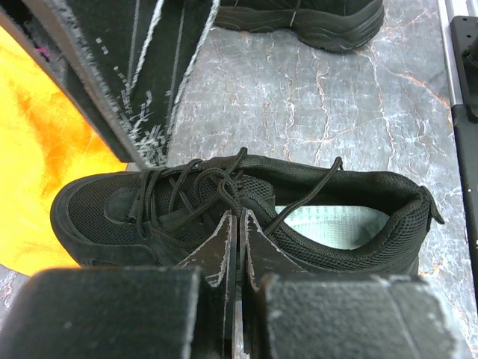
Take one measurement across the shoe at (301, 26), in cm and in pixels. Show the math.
Real size ≈ 22.6 cm
Endpoints: (217, 26), (381, 26)
Size in pixels = 381 - 217 = 164 px
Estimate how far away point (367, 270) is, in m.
0.157
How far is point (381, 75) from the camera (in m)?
0.369
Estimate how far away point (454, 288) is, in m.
0.237
